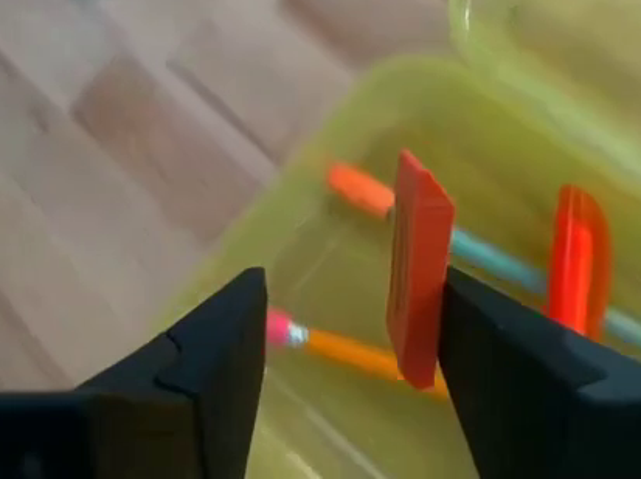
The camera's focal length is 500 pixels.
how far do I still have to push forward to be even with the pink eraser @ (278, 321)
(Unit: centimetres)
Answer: roughly 5.2 cm
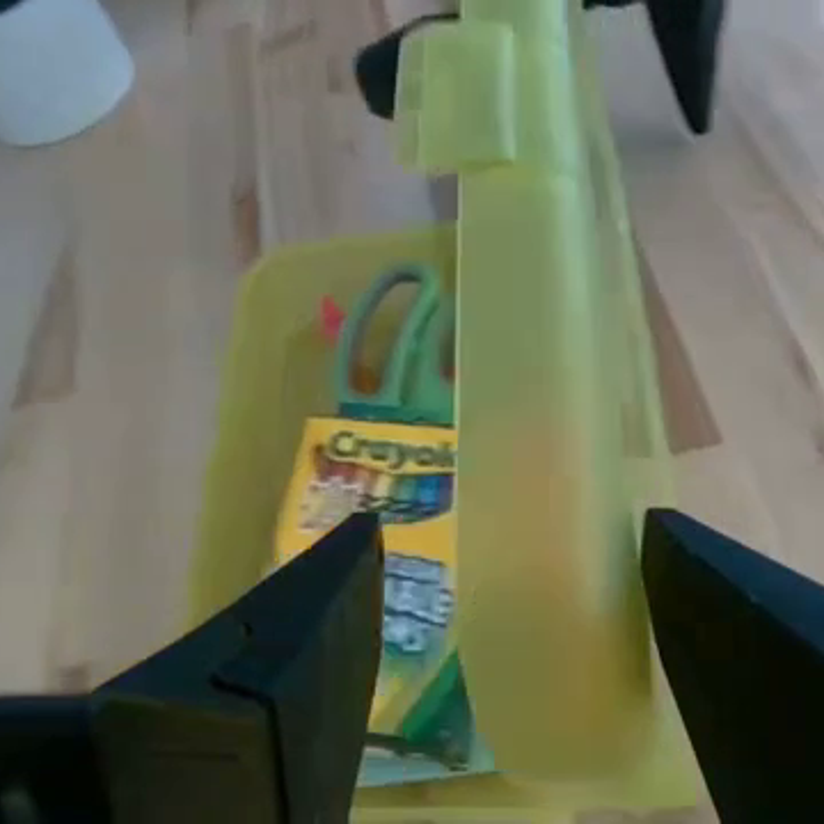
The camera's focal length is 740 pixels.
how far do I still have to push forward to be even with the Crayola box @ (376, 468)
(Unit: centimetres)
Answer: roughly 12.5 cm
